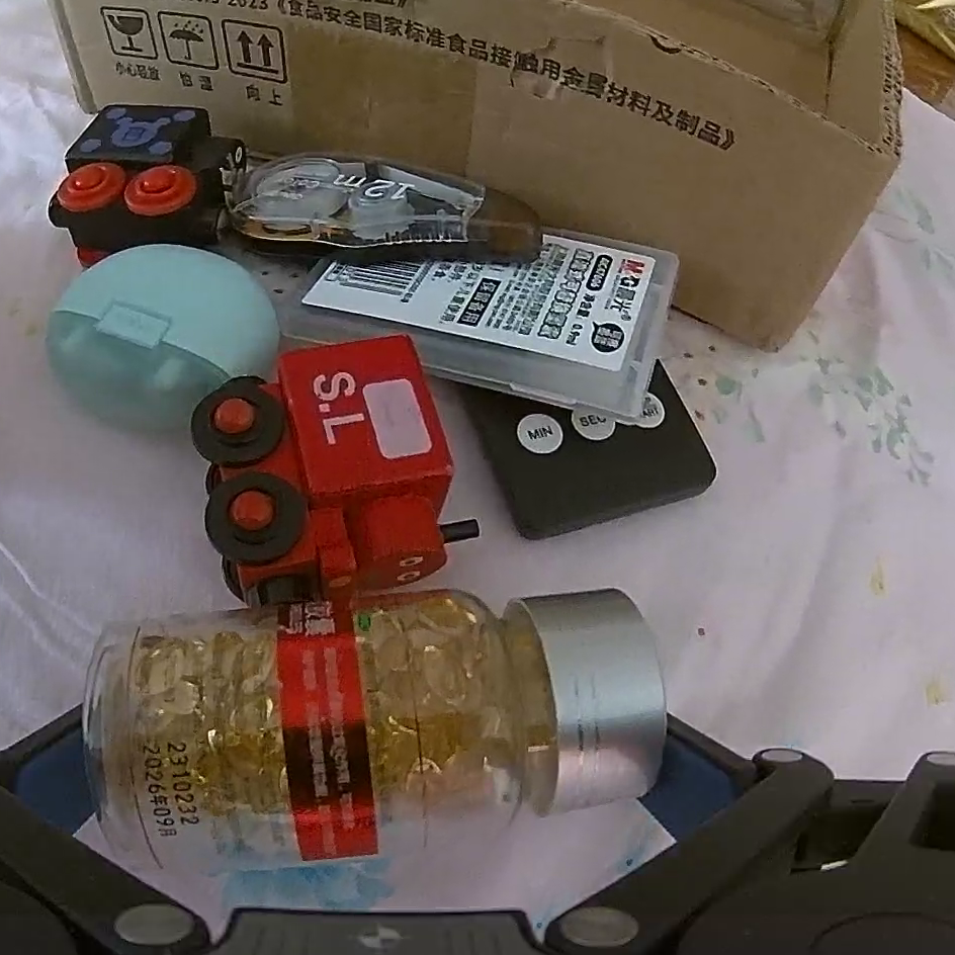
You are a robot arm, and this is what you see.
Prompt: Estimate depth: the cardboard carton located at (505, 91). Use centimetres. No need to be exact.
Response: 16 centimetres

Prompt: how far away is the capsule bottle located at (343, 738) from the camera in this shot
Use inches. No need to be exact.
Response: 4 inches

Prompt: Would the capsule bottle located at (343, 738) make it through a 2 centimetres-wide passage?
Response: nope

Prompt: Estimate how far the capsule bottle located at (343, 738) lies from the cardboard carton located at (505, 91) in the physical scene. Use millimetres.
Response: 148 millimetres

